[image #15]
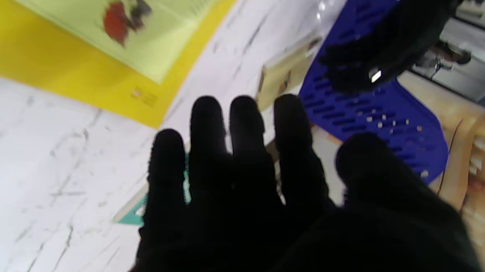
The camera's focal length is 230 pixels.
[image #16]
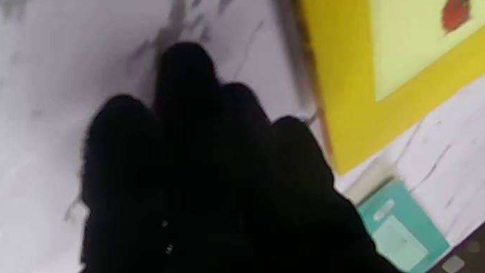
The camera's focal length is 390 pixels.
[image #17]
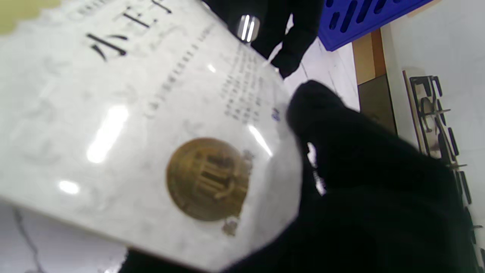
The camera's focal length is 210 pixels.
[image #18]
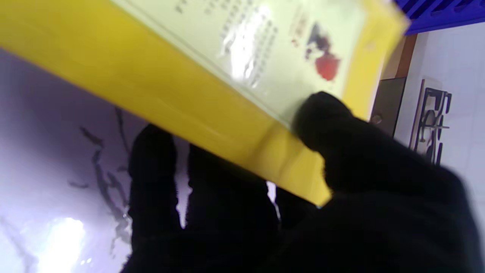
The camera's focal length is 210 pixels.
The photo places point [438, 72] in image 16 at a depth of 7 inches.
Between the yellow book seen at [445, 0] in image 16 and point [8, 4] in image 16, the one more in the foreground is point [8, 4] in image 16.
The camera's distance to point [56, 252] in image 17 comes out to 4 inches.
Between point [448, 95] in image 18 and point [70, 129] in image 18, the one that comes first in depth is point [70, 129] in image 18.
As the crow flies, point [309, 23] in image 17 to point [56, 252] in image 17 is 8 inches.
